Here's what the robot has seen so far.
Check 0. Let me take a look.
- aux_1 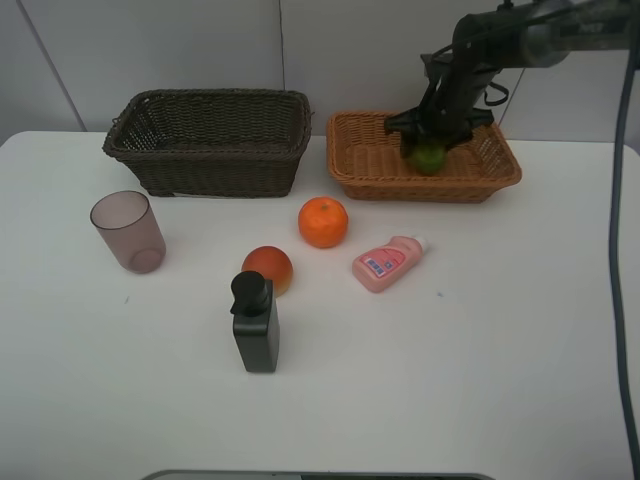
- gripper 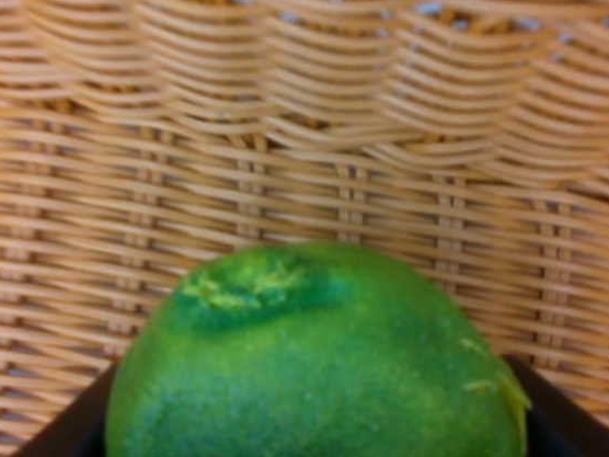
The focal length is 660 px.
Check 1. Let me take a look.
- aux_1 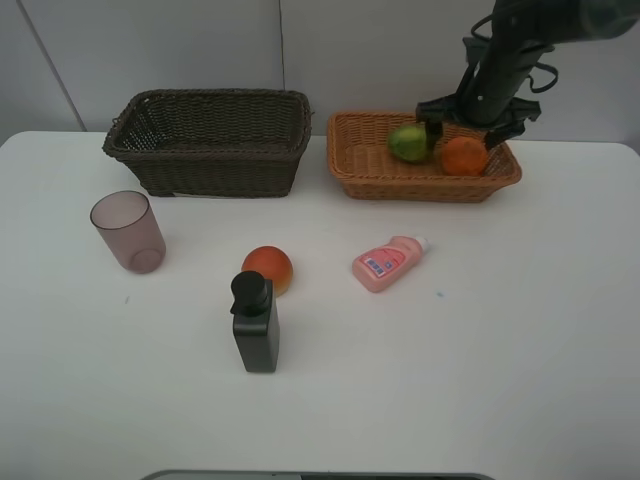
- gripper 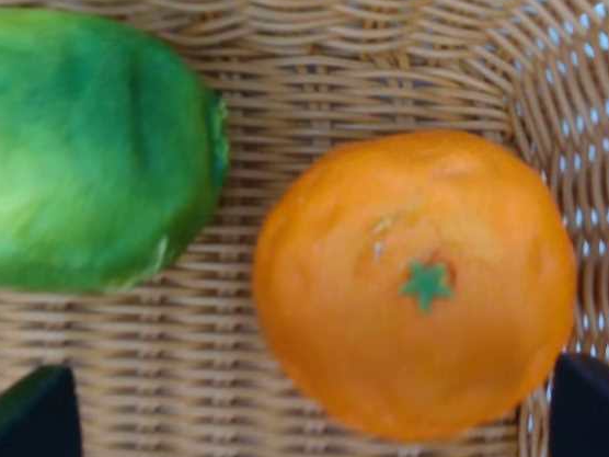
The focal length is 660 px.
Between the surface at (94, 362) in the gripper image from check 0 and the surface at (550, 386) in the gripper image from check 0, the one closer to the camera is the surface at (550, 386) in the gripper image from check 0.
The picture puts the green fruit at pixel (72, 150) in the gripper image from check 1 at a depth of 133 mm.
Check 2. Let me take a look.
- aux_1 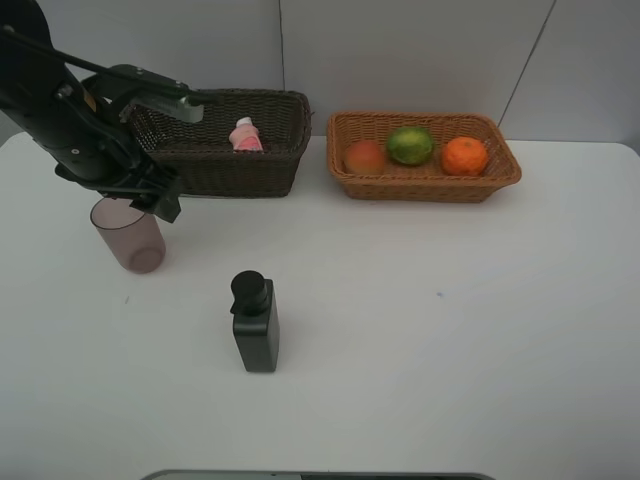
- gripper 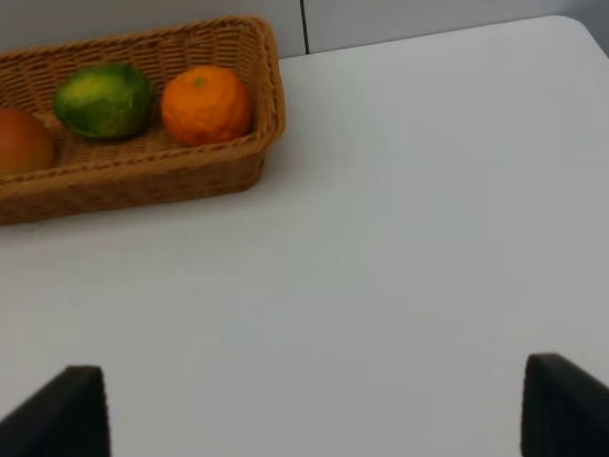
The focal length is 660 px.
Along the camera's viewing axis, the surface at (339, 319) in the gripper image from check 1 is 148 mm out.
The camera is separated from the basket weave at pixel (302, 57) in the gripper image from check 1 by 196 mm.
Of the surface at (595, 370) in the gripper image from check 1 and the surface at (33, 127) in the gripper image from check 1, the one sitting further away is the surface at (33, 127) in the gripper image from check 1.
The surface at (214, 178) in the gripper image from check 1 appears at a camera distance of 158 mm.
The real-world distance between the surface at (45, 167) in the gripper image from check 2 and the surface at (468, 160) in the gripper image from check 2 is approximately 358 mm.
